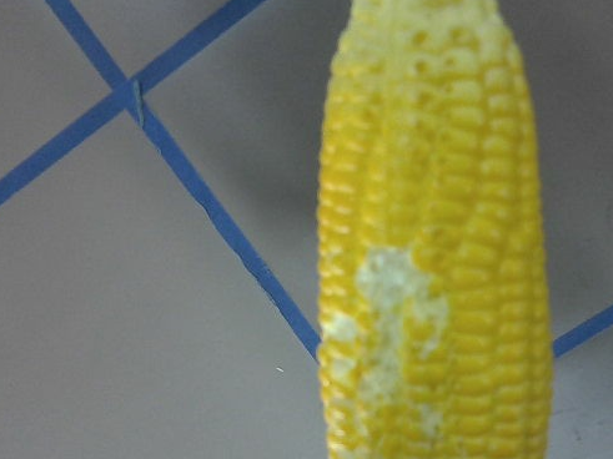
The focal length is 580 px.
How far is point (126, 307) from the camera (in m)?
0.319
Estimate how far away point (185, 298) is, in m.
0.318
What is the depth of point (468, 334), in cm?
11.0
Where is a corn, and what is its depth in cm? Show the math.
Location: (435, 351)
Endpoints: (321, 289), (546, 289)
Apparent size = 546 - 321 = 225 px
Actual size ≈ 4.6 cm
Depth = focal length × actual size / apparent size = 580 × 4.6 / 225 = 11.9 cm
